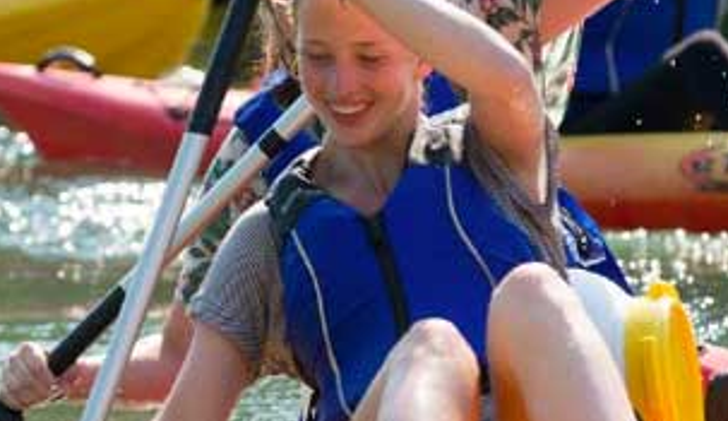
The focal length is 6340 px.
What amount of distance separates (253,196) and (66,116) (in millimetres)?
6629

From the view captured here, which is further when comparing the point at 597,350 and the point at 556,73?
the point at 556,73

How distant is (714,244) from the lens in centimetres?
1349

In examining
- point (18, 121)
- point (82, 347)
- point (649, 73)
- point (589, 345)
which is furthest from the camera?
point (18, 121)

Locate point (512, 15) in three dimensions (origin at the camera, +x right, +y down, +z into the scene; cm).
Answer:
(21, -28, 913)

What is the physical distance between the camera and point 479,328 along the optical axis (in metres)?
7.85

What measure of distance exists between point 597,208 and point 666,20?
1.43ft

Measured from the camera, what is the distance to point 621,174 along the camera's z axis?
13540 mm

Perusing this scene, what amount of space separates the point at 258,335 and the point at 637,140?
5610 mm

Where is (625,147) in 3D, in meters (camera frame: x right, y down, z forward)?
(0.56, -0.13, 13.57)

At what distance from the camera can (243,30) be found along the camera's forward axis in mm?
8304

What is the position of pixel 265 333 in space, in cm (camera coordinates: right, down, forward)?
(-13, 16, 806)

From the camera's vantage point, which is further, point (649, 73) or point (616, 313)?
point (649, 73)

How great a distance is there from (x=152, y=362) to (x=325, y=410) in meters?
1.27

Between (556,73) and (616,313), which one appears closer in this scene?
(616,313)

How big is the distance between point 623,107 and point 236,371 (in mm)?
5718

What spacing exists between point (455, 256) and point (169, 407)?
431 mm

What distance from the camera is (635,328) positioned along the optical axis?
787cm

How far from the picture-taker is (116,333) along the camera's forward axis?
27.6 feet

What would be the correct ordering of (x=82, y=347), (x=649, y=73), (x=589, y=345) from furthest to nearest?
(x=649, y=73), (x=82, y=347), (x=589, y=345)

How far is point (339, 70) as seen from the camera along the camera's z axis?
7679 mm

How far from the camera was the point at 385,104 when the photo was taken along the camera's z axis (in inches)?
307

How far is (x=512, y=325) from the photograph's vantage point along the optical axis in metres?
7.44
